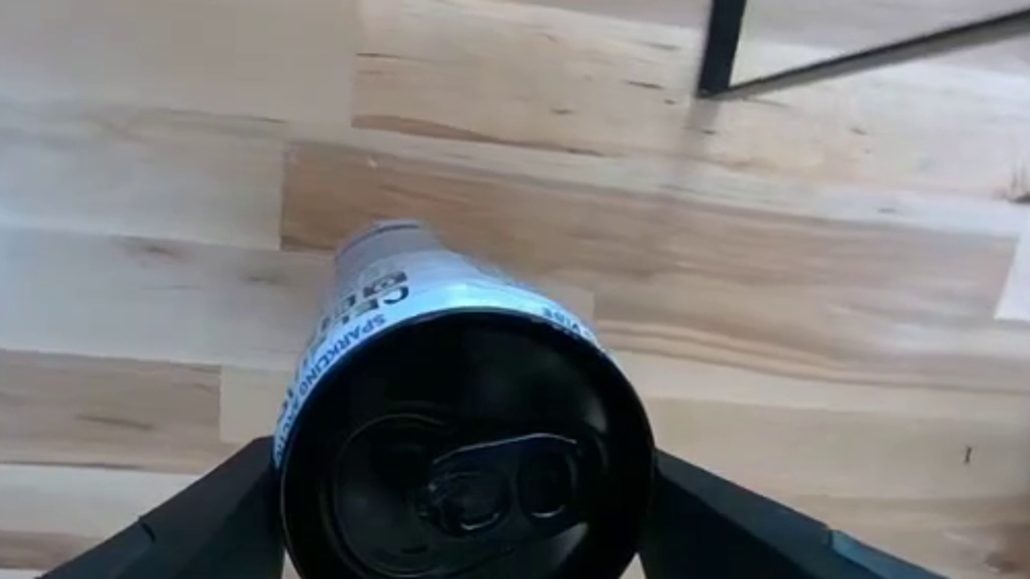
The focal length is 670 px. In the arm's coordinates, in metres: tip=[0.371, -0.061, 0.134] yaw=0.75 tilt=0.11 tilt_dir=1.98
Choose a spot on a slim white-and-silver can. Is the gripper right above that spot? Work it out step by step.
Slim white-and-silver can: at (460, 471)
Going straight down, the gripper lands at: (482, 471)
Gap right in the image ≈ -0.005 m
Gap up in the image ≈ 0.006 m
Image right, in the arm's axes = (cos(yaw), sin(yaw)) = (cos(0.75), sin(0.75)) = (0.732, 0.682)
Image up, in the arm's axes = (-sin(yaw), cos(yaw)) = (-0.682, 0.732)
Move = gap right × image right + gap up × image up = -0.005 × (0.732, 0.682) + 0.006 × (-0.682, 0.732) = (-0.008, 0.001) m
Target = tip + move = (0.371, -0.061) + (-0.008, 0.001) = (0.363, -0.060) m
Distance to move = √((-0.008)² + 0.001²) = 0.008 m
Lined up (within 0.02 m)? 0.008 < 0.02, so yes
